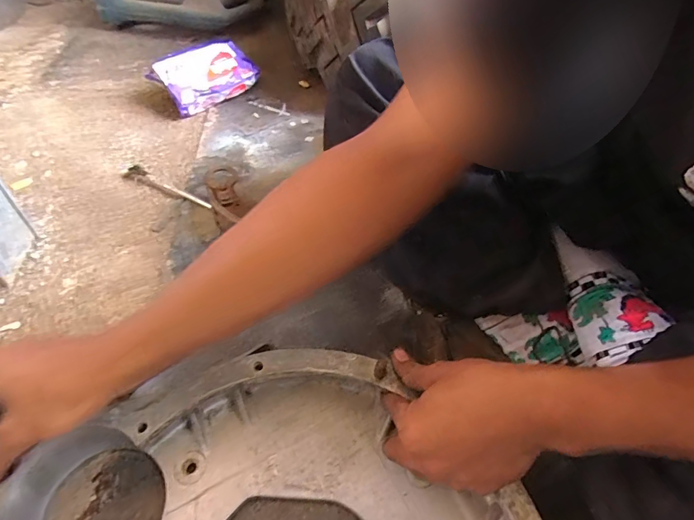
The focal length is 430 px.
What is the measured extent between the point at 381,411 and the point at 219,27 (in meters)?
0.795

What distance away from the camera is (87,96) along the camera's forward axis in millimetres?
715

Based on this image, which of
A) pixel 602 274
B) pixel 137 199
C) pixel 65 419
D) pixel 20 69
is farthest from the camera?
pixel 20 69

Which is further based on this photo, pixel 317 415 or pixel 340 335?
pixel 340 335

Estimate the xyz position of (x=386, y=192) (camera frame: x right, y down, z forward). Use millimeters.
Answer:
(29, -50, 314)

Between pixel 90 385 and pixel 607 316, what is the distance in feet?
1.354

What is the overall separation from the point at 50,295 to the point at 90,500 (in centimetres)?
22.7

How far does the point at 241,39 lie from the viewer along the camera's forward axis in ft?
2.882

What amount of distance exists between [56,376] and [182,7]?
808 mm

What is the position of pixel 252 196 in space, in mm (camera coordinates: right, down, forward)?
(-129, -87, 580)

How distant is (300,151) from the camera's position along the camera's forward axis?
66.0 centimetres

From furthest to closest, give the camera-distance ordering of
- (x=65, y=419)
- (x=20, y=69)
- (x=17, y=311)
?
(x=20, y=69)
(x=17, y=311)
(x=65, y=419)

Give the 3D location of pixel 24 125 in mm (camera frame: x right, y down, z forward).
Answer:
(-491, -205, 650)

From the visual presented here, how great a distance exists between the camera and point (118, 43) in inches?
32.88

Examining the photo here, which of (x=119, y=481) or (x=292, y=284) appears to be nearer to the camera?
(x=292, y=284)

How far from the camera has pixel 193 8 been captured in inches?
33.04

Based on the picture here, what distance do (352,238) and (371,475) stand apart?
0.689ft

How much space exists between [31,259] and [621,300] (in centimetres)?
61.7

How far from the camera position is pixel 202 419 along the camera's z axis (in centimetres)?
38.8

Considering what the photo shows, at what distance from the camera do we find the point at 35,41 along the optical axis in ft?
2.698

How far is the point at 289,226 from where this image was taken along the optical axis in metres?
0.310

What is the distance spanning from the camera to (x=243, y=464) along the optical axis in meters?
0.369
